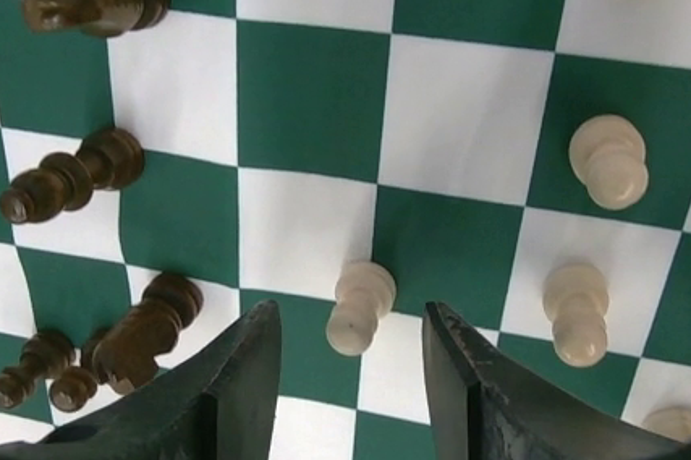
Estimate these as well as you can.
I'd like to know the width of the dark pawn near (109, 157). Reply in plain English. Side to side, the width of the dark pawn near (109, 157) is about 0.6 inches.
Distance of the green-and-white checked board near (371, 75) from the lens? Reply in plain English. Judging by eye, the green-and-white checked board near (371, 75) is 6.0 inches from the camera.
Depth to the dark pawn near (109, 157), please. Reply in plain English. In this image, the depth of the dark pawn near (109, 157) is roughly 6.5 inches.
